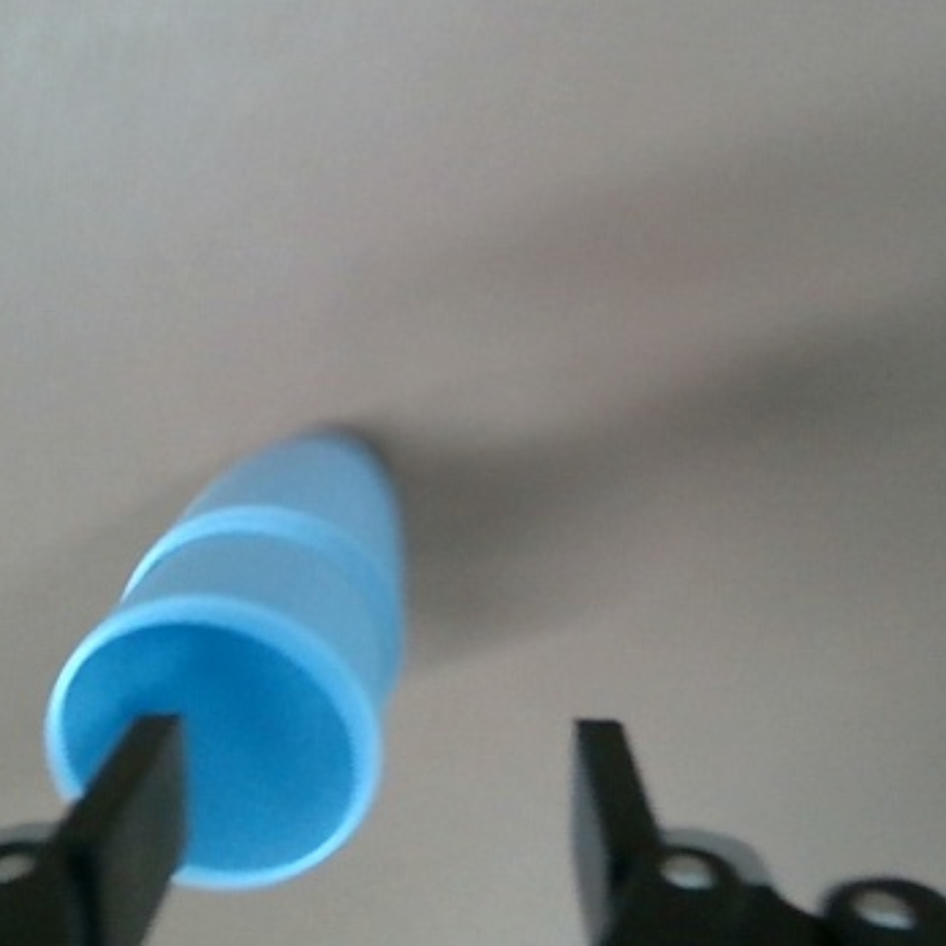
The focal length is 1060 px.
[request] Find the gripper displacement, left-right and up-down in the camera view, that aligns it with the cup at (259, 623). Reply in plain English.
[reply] Aiming the tool tip at the cup at (259, 623) without moving forward requires 3.1 centimeters left and 0.1 centimeters up.
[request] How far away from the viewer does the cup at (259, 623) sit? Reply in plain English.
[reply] The picture puts the cup at (259, 623) at a depth of 23.1 centimeters.
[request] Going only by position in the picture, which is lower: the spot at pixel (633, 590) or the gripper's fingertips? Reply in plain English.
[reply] The gripper's fingertips are lower in the picture.
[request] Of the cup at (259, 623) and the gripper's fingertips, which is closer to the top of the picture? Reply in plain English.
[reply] The cup at (259, 623) is nearer the top of the picture than the gripper's fingertips.
